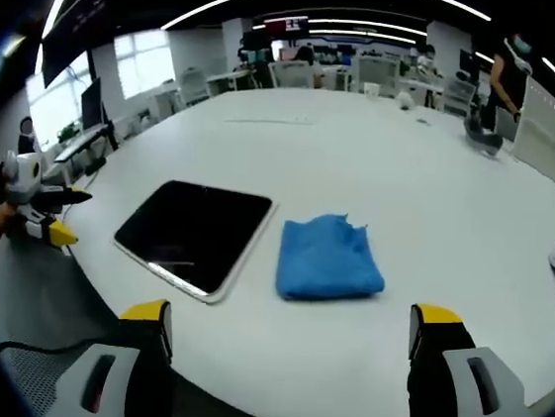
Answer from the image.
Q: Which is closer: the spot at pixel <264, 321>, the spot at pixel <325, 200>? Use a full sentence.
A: Measured from the camera, the closer of the spot at pixel <264, 321> and the spot at pixel <325, 200> is the spot at pixel <264, 321>.
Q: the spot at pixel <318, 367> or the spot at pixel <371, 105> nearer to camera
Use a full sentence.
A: Weighing the spot at pixel <318, 367> against the spot at pixel <371, 105> for camera distance, the nearer is the spot at pixel <318, 367>.
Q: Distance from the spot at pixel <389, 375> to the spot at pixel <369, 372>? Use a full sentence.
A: distance from the spot at pixel <369, 372> to the spot at pixel <389, 375> is roughly 0.8 in
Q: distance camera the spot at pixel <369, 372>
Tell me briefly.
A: The depth of the spot at pixel <369, 372> is 4.8 in.
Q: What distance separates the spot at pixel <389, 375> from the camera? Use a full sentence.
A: Measured from the camera, the spot at pixel <389, 375> is 4.5 in away.
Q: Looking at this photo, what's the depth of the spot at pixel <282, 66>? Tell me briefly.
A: The depth of the spot at pixel <282, 66> is 77.5 in.
